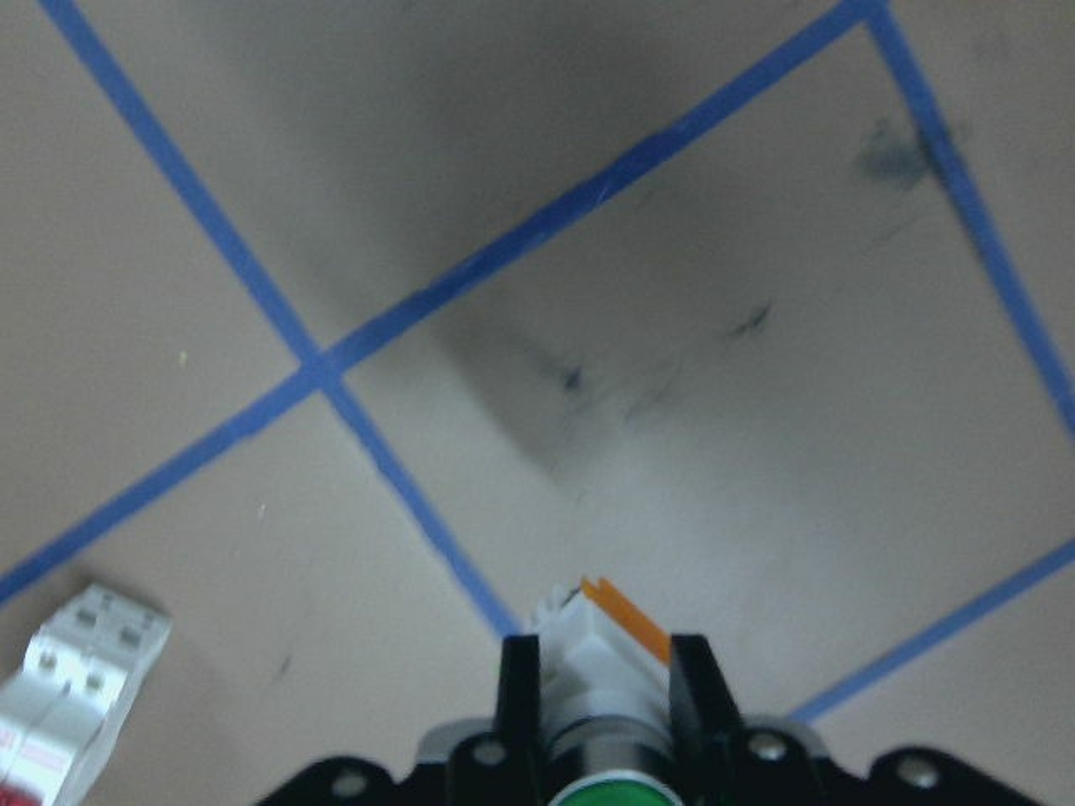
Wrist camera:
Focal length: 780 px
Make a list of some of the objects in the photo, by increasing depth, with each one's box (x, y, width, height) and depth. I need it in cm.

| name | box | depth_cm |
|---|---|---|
| white plastic terminal block | [531, 579, 139, 162] | 15.8 |
| white plastic terminal block | [0, 584, 171, 222] | 27.5 |

